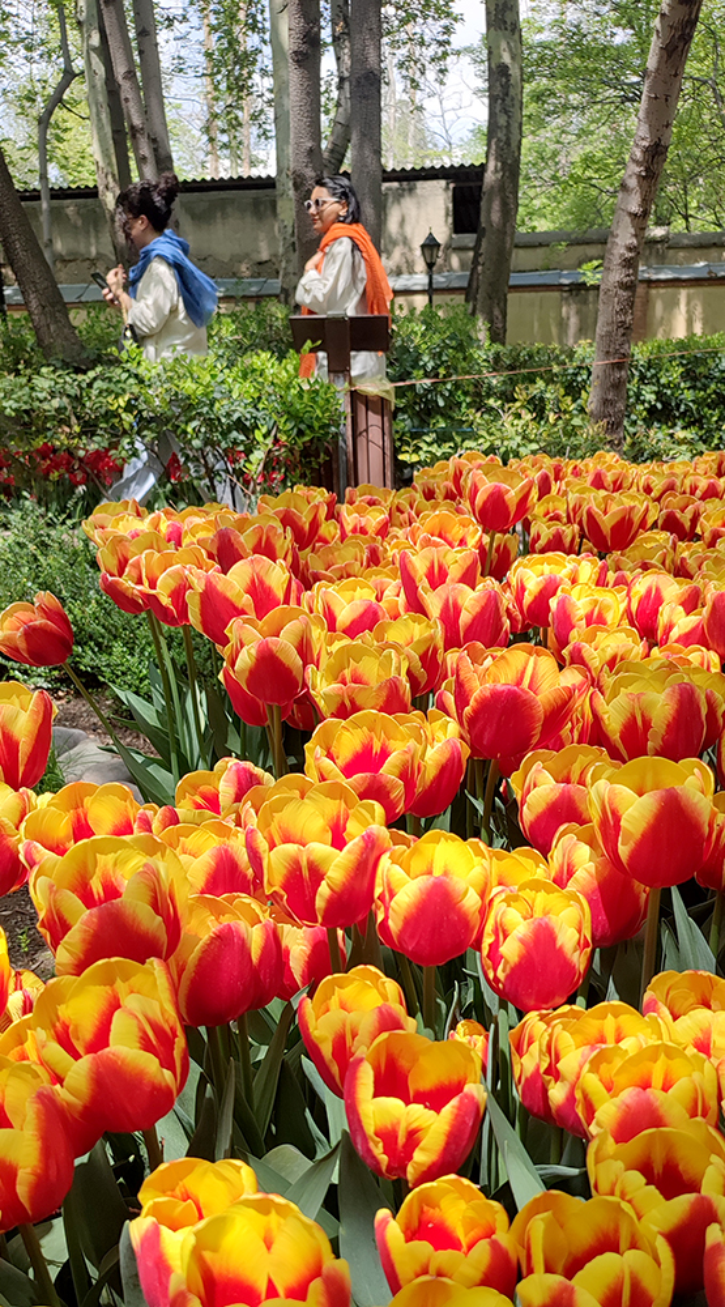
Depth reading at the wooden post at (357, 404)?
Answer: 4.89 m
